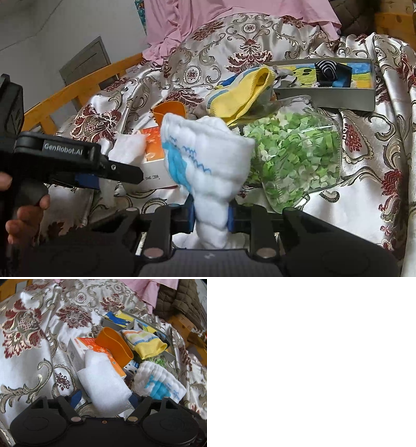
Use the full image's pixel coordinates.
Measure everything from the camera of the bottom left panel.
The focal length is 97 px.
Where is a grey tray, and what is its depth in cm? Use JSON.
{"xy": [169, 355], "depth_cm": 33.5}
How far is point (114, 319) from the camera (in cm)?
42.3
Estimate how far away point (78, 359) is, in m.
0.18
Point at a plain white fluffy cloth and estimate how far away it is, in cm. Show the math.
Position in the image: (103, 380)
Edges: (86, 393), (117, 372)
Apparent span = √((117 - 86)² + (393 - 372)²) = 37 px
Physical span ≈ 5.2 cm
Distance = focal length · physical span / apparent span = 97 · 5.2 / 37 = 13.6 cm
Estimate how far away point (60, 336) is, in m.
0.23
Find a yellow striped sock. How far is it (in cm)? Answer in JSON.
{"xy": [146, 344], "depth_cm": 23.2}
